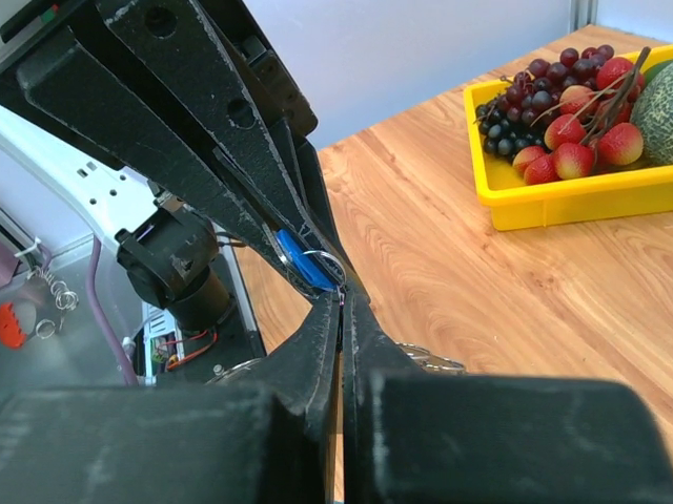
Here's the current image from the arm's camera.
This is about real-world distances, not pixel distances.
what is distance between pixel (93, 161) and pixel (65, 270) approximately 35.7cm
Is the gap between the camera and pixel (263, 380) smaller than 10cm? yes
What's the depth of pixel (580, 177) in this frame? approximately 44.6cm
